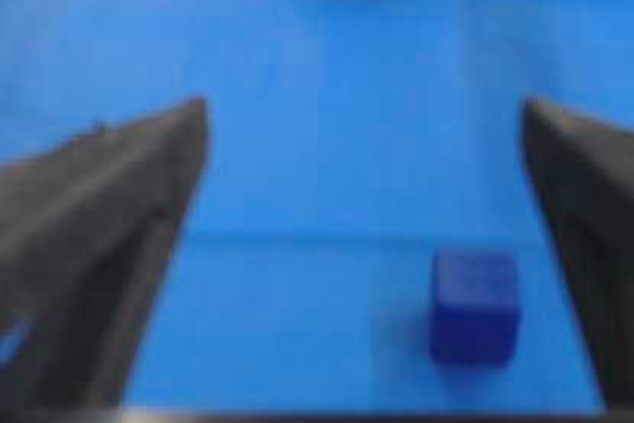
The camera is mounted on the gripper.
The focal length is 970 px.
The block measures 39 millimetres across.
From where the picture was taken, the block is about 441 millimetres away.
